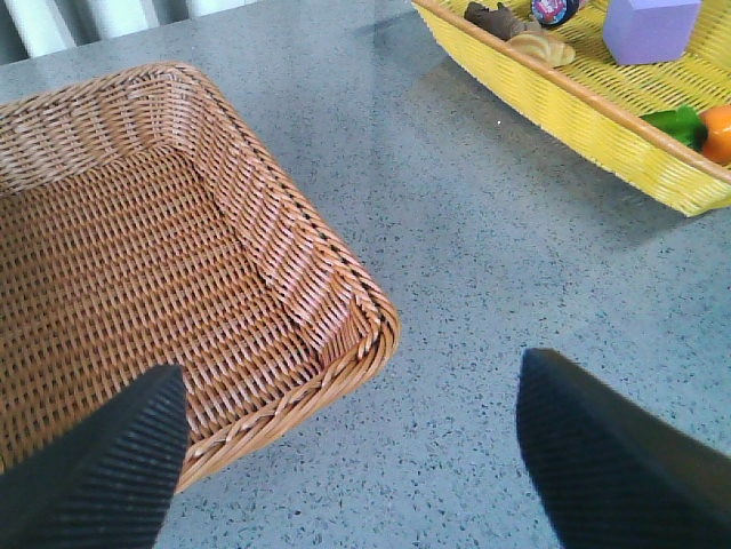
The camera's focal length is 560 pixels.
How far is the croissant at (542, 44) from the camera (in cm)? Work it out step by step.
Physical size ≈ 5.6 cm
Edge pixels: (519, 34), (572, 59)
Size in pixels = sqrt((572 - 519)^2 + (59 - 34)^2) = 59 px
Depth = focal length * physical size / size in pixels = 560 * 5.6 / 59 = 53.2 cm
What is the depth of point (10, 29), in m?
0.59
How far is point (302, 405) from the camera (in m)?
0.25
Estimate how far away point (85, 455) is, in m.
0.07
